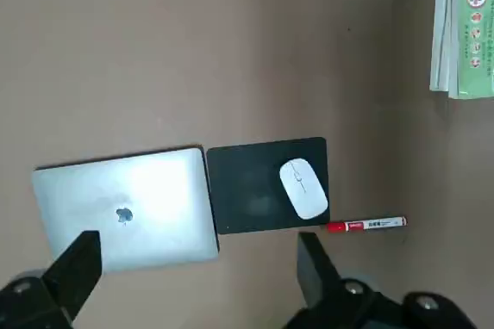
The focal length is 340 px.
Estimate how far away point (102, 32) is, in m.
0.547
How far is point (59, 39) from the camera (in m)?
0.549
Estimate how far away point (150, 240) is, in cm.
60.2
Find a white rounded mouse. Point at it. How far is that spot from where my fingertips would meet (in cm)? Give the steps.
Where the fingertips would meet: pixel (201, 236), depth: about 15.6 cm
White rounded mouse: pixel (299, 179), depth: about 56.6 cm
Forward = object depth - fingertip depth = 56.6 - 15.6 = 41.0 cm
Right of the fingertips: about 14.3 cm
Down from the fingertips: about 3.7 cm
Straight-line distance = sqrt(forward^2 + right^2 + down^2) = sqrt(41.0^2 + 14.3^2 + 3.7^2) = 43.6 cm
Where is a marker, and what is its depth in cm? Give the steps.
Pixel: (399, 221)
Edges: (327, 228), (406, 221)
Apparent size = sqrt((406 - 327)^2 + (228 - 221)^2) = 79 px
True size: about 14.2 cm
Distance from the camera = focal length * true size / apparent size = 340 * 14.2 / 79 = 61.1 cm
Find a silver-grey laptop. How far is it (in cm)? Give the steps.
Pixel: (146, 202)
Edges: (45, 225), (209, 202)
Apparent size = sqrt((209 - 45)^2 + (225 - 202)^2) = 166 px
True size: about 30.1 cm
Distance from the camera = focal length * true size / apparent size = 340 * 30.1 / 166 = 61.7 cm
